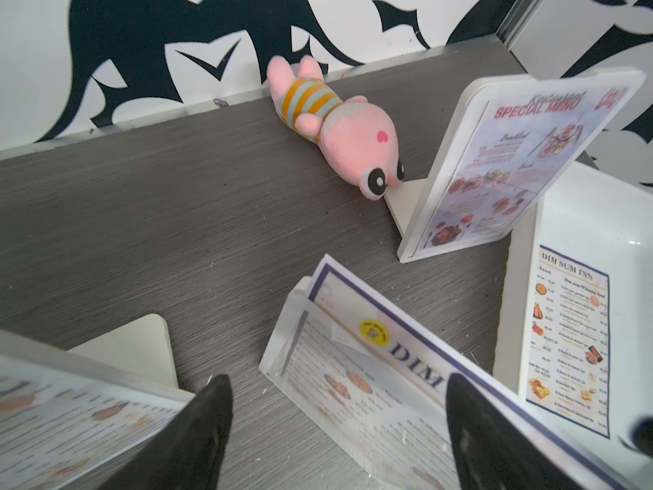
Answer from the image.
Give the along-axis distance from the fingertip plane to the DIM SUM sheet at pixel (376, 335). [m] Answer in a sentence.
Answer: The approach depth from the fingertips to the DIM SUM sheet at pixel (376, 335) is about 0.026 meters.
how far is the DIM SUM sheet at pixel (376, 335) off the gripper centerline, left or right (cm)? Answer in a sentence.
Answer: I need to move sideways to line up with the DIM SUM sheet at pixel (376, 335), and the move is 1.8 centimeters to the right.
